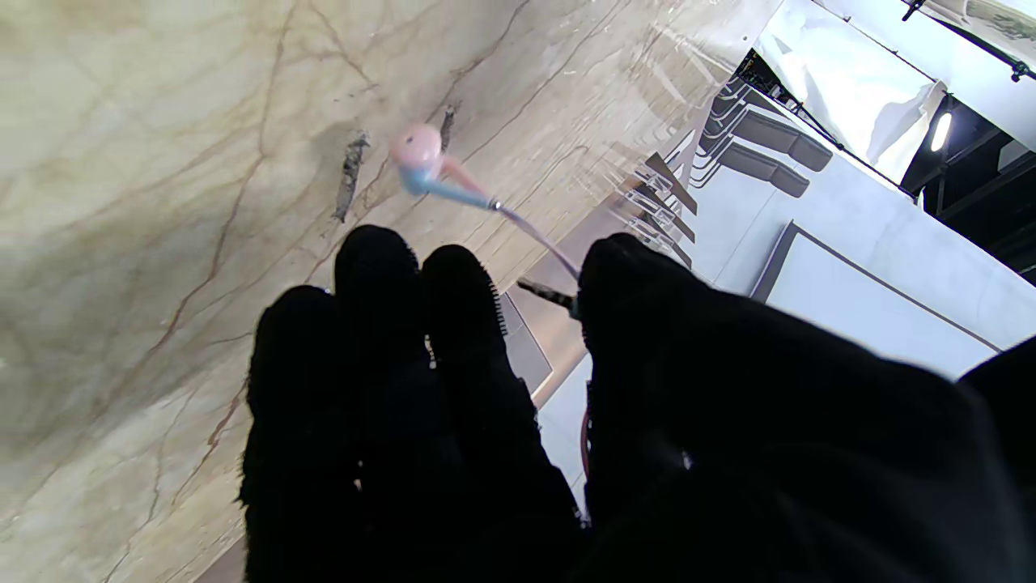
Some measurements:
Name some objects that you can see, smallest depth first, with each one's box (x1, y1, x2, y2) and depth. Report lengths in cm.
- white board: [753, 223, 998, 379]; 84.0 cm
- gray chair: [689, 137, 810, 198]; 100.9 cm
- gray chair: [699, 108, 834, 172]; 104.1 cm
- white board: [754, 0, 945, 183]; 337.9 cm

